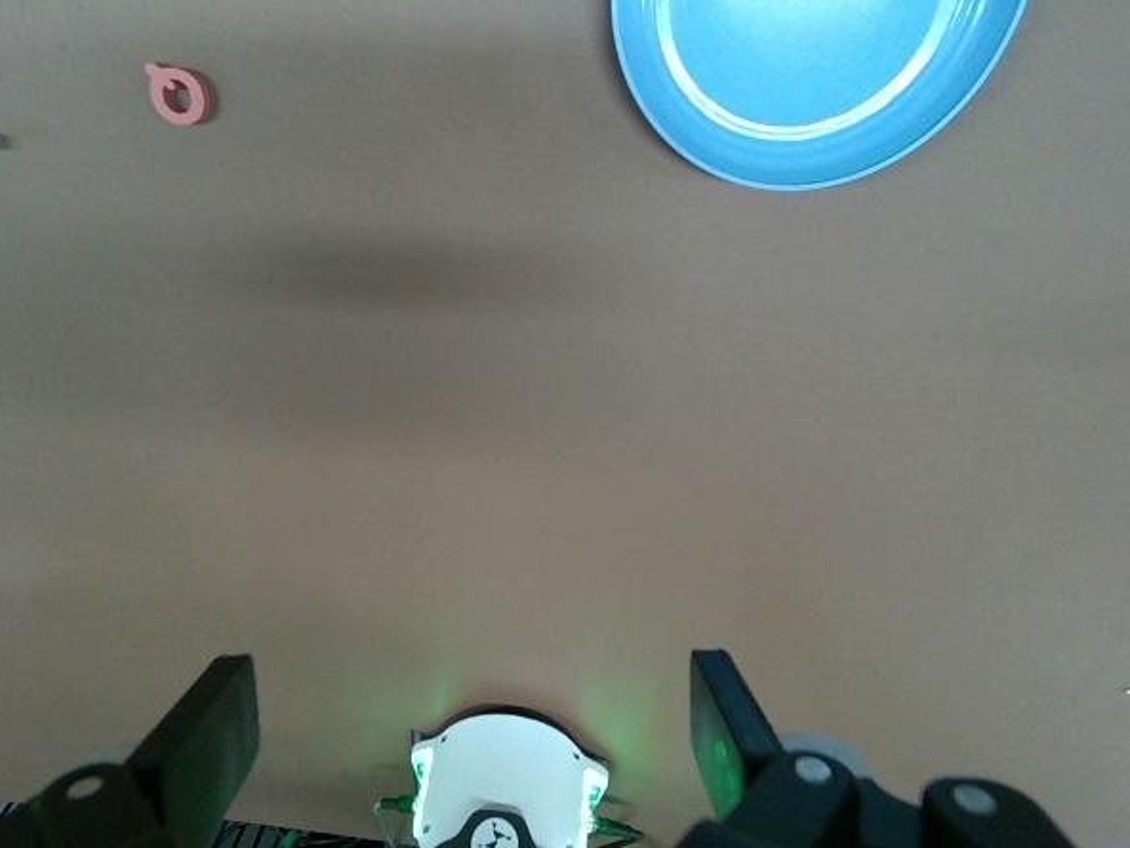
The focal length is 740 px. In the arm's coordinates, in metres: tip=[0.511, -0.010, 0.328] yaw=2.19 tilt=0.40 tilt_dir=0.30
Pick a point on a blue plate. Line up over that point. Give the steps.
Blue plate: at (793, 61)
Going straight down, the gripper lands at: (571, 234)
Offset right in the image ≈ 0.115 m
Offset up in the image ≈ 0.098 m
Image right, in the arm's axes = (cos(yaw), sin(yaw)) = (cos(2.19), sin(2.19)) = (-0.580, 0.814)
Image up, in the arm's axes = (-sin(yaw), cos(yaw)) = (-0.814, -0.580)
Move = offset right × image right + offset up × image up = 0.115 × (-0.580, 0.814) + 0.098 × (-0.814, -0.580) = (-0.146, 0.037) m
Target = tip + move = (0.511, -0.010) + (-0.146, 0.037) = (0.365, 0.027) m
Length of the move = √((-0.146)² + 0.037²) = 0.151 m
Lined up to begin with (within 0.02 m)? 0.151 ≥ 0.02, so no
